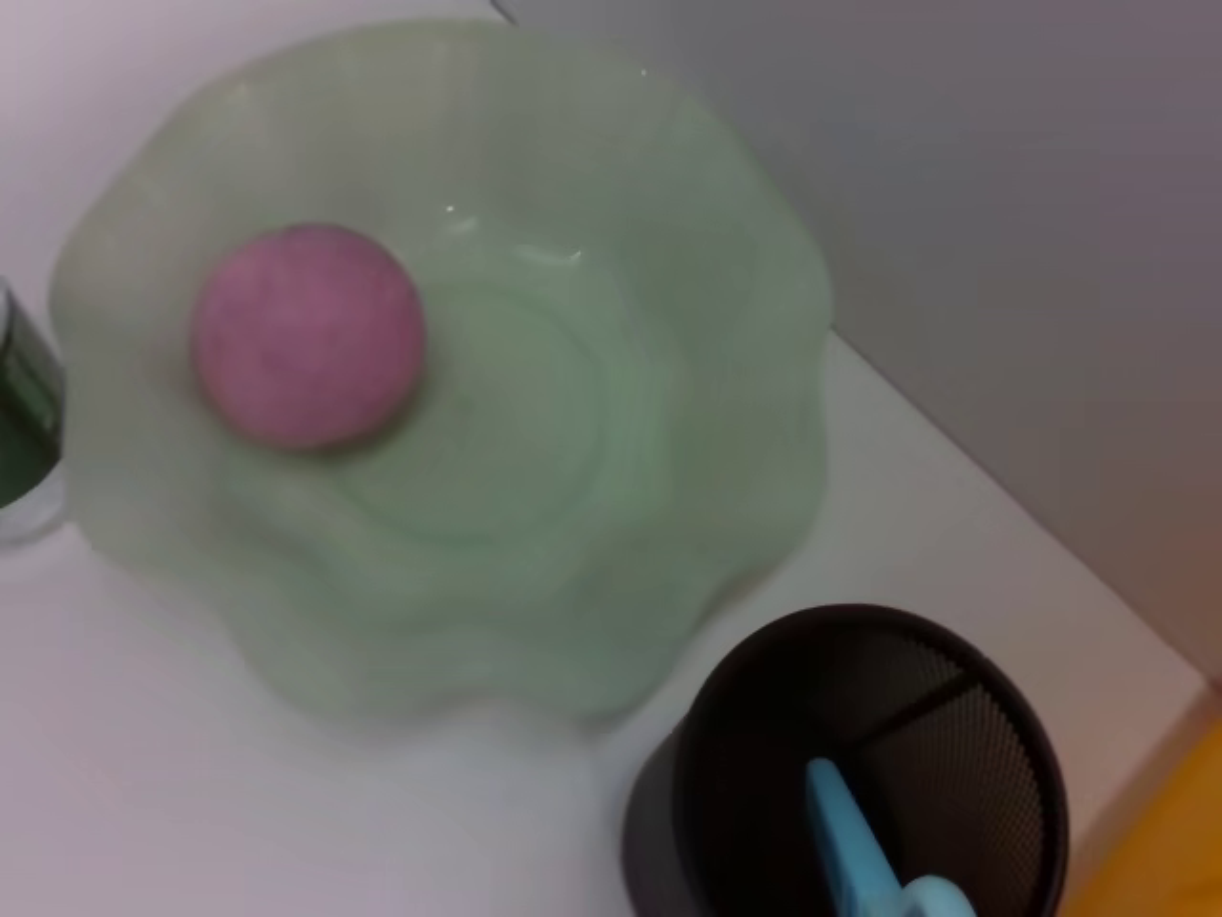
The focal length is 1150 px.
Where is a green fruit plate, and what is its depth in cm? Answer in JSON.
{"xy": [631, 344], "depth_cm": 38.1}
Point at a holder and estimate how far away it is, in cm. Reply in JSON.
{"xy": [862, 765], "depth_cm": 30.5}
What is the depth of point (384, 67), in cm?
35.9
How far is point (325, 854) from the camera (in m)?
0.32
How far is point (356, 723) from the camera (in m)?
0.33
